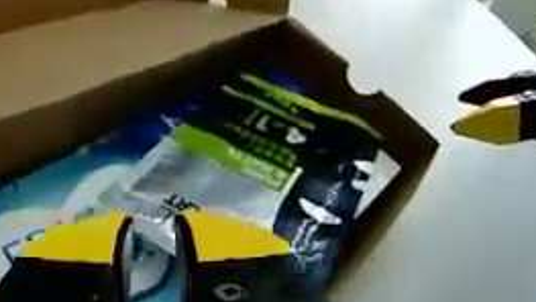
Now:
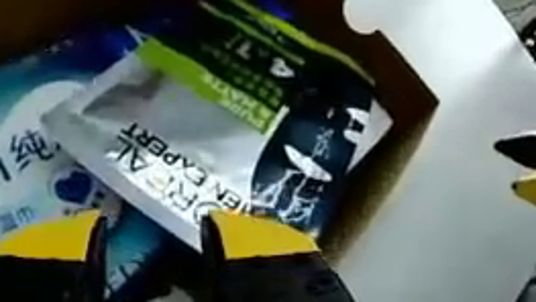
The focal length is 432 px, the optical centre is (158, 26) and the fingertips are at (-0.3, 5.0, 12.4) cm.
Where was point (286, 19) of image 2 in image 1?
[298, 91]
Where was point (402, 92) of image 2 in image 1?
[405, 141]
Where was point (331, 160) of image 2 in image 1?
[340, 207]
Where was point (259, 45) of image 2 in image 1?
[275, 118]
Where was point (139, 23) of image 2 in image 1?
[172, 111]
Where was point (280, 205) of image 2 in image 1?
[296, 247]
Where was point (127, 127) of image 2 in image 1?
[168, 197]
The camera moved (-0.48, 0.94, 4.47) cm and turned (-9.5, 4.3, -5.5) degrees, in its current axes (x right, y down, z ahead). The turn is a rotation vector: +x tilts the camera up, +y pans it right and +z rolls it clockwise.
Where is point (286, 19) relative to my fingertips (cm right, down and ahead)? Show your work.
Same point in image 1: (298, 91)
Lens distortion: too large to triangulate
Depth ≈ 26.5 cm
Right of the camera ≈ 8.1 cm
Down from the camera ≈ -0.4 cm
Offset = (right, down, depth) - fingertips = (8.1, -0.4, 26.5) - (-0.3, 5.0, 12.4) = (8.4, -5.4, 14.1) cm
Would closing now pinch that exact spot? no
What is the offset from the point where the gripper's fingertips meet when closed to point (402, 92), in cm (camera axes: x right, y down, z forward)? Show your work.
Same point in image 1: (405, 141)
Lens distortion: too large to triangulate
Depth ≈ 22.8 cm
Right of the camera ≈ 14.7 cm
Down from the camera ≈ 4.0 cm
Offset = (right, down, depth) - fingertips = (14.7, 4.0, 22.8) - (-0.3, 5.0, 12.4) = (15.0, -1.0, 10.4) cm
Would closing now pinch that exact spot? no
